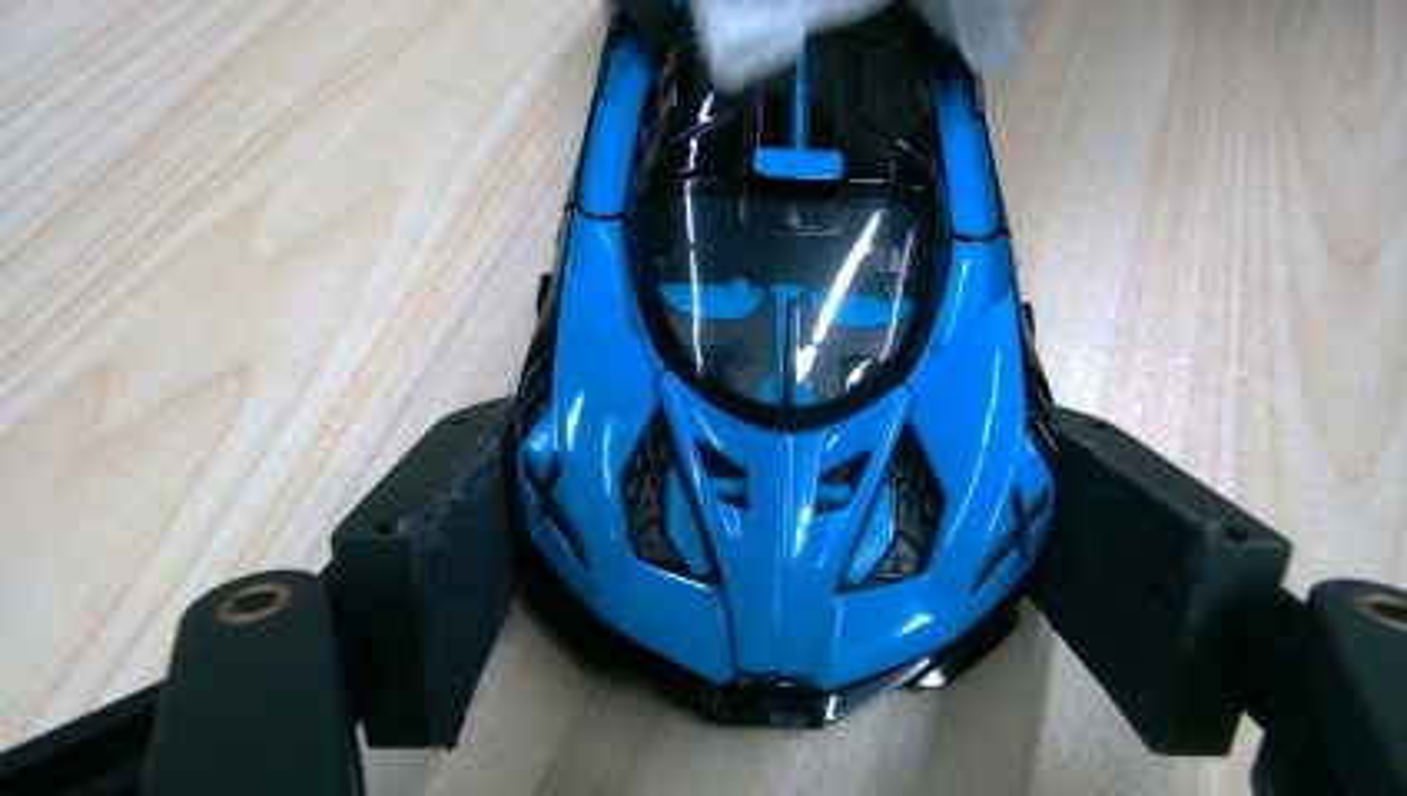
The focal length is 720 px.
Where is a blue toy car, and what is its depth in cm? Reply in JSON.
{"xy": [784, 452], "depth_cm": 7.5}
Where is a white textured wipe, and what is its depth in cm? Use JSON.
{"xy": [754, 31], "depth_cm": 9.0}
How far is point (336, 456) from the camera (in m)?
0.111
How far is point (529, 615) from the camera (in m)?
0.096
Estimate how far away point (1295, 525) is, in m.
0.105
